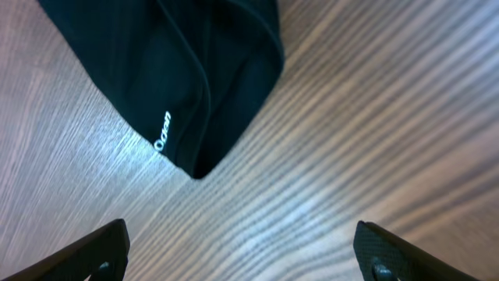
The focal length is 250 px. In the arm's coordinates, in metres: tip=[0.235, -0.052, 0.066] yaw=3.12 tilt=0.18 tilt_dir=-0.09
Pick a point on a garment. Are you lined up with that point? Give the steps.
Garment: at (181, 58)
Spot straight below the gripper: (268, 145)
Offset right in the image ≈ -0.054 m
Offset up in the image ≈ 0.053 m
Image right, in the arm's axes = (cos(yaw), sin(yaw)) = (cos(3.12), sin(3.12)) = (-1.000, 0.022)
Image up, in the arm's axes = (-sin(yaw), cos(yaw)) = (-0.022, -1.000)
Move = offset right × image right + offset up × image up = -0.054 × (-1.000, 0.022) + 0.053 × (-0.022, -1.000) = (0.053, -0.054) m
Goal = tip + move = (0.235, -0.052) + (0.053, -0.054) = (0.288, -0.106) m
Distance to move = √(0.053² + (-0.054)²) = 0.076 m
Lined up (within 0.02 m)? 0.076 ≥ 0.02, so no
